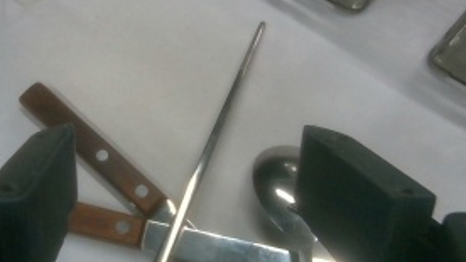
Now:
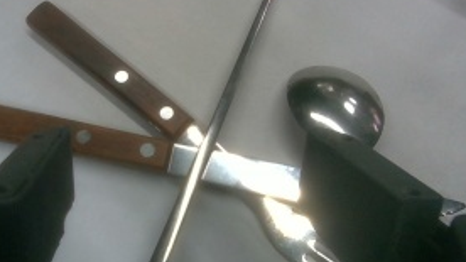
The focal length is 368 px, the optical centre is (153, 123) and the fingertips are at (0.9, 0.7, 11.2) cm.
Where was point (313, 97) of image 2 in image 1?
[276, 176]
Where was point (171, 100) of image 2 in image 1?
[146, 178]
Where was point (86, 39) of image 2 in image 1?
[72, 119]
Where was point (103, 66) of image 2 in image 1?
[87, 144]
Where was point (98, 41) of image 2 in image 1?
[83, 120]
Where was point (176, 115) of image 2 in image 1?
[151, 193]
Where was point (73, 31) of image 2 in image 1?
[61, 111]
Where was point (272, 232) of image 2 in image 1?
out of view
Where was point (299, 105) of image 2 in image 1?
[265, 182]
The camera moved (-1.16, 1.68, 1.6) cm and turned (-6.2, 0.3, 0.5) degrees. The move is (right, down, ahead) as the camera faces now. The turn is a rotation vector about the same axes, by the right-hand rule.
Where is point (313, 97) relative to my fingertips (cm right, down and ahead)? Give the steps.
Match in image 1: (276, 176)
Lens distortion: small
Without the rotation = (276, 176) rotated by (6.2, -0.3, -0.5) degrees = (273, 135)
Shift in x = 273 − 313 = -40 px
Pixels from centre = 273 − 153 = 120 px
Depth = (focal length × move right − pixels from centre × move ahead) / shift = (368 × (-1.16) − 120 × 1.6) / (-40) = (-426.88 − 192) / (-40) = -618.88 / (-40) = 15.5 cm
Right of the camera = (x − centre x) × depth / focal length = (313 − 153) × 15.5 / 368 = 6.7 cm
Down from the camera = (y − centre y) × depth / focal length = (97 − 123) × 15.5 / 368 = -1.1 cm
Offset = (right, down, depth) − fingertips = (6.7, -1.1, 15.5) − (0.9, 0.7, 11.2) = (5.8, -1.8, 4.3) cm
If I closed now, would that point be between the fingertips? no
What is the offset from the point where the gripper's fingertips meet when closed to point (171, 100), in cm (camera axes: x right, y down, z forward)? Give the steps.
Match in image 1: (146, 178)
Lens distortion: small
Without the rotation = (146, 178) rotated by (6.2, -0.3, -0.5) degrees = (144, 138)
Shift in y = 138 − 100 = 38 px
Pixels from centre = 138 − 123 = 15 px
Depth = (focal length × move down − pixels from centre × move ahead) / shift = (368 × 1.68 − 15 × 1.6) / 38 = (618.24 − 24) / 38 = 594.24 / 38 = 15.6 cm
Right of the camera = (x − centre x) × depth / focal length = (171 − 153) × 15.6 / 368 = 0.8 cm
Down from the camera = (y − centre y) × depth / focal length = (100 − 123) × 15.6 / 368 = -1.0 cm
Offset = (right, down, depth) − fingertips = (0.8, -1.0, 15.6) − (0.9, 0.7, 11.2) = (-0.1, -1.7, 4.4) cm
If I closed now, would that point be between the fingertips? no
